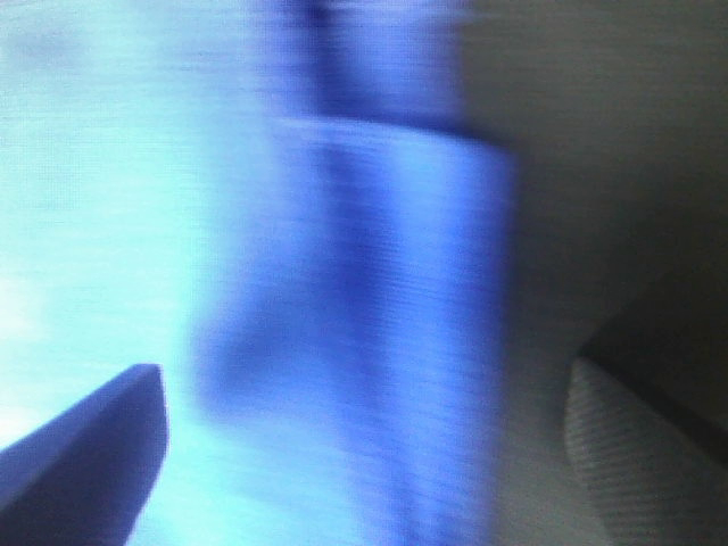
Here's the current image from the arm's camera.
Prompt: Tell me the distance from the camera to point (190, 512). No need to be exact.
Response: 6 inches

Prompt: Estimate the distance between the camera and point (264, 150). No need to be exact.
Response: 4 inches

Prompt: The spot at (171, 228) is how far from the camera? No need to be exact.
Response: 5 inches

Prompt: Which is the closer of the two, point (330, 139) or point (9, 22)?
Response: Point (330, 139)

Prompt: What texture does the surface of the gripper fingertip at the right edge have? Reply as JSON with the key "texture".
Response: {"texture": "ridged"}

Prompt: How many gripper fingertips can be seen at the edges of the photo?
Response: Two

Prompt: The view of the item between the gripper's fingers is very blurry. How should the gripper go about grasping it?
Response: Close slowly and gently

